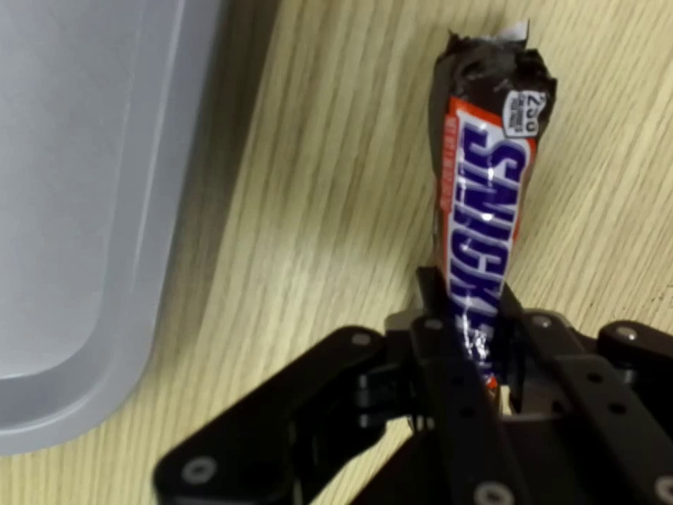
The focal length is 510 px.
- Depth to the tray @ (x=17, y=190), please. Reply in plain English.
- It's roughly 156 millimetres from the lens.
- Tell me the distance from the viewpoint to the surface at (x=111, y=137). Reply in plain English.
- Roughly 152 millimetres.
- Has the surface at (x=637, y=376) got more than 60 millimetres of space between it and the camera?
- yes
- The surface at (x=567, y=80) or the surface at (x=35, y=470): which one is nearer the camera? Reply in plain English.
- The surface at (x=567, y=80) is closer.
- What distance is the surface at (x=624, y=245) from the camera at? Reply in plain English.
- It's 178 millimetres away.
